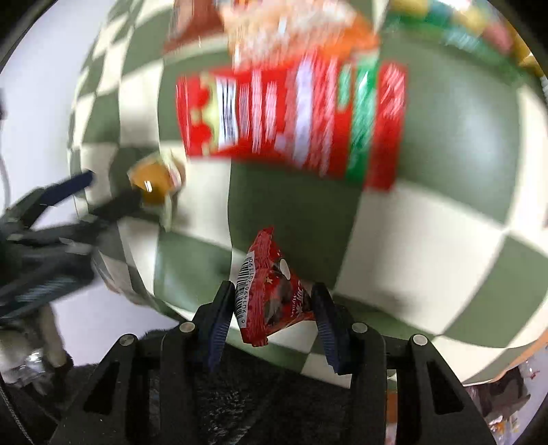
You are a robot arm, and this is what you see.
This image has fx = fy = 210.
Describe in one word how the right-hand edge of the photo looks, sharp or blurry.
blurry

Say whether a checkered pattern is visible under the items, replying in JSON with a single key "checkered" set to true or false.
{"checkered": true}

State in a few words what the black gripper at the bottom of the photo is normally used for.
grasping and picking up objects

ok so the point at (371, 132) and the point at (265, 211), which one is further away from the camera in this shot
the point at (265, 211)

how far apart the point at (371, 132) and the small red chocolate packet seen at (270, 290)
A rough figure will do. Don't use digits.
ninety-three millimetres

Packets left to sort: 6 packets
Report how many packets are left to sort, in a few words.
6 packets

How far is the small red chocolate packet seen at (270, 290) from where the picture was taken? A rough figure will do. Don't use digits.
one hundred millimetres

What distance is the point at (190, 360) from the camera at? A rough figure will do. Don't use digits.
sixty-two millimetres

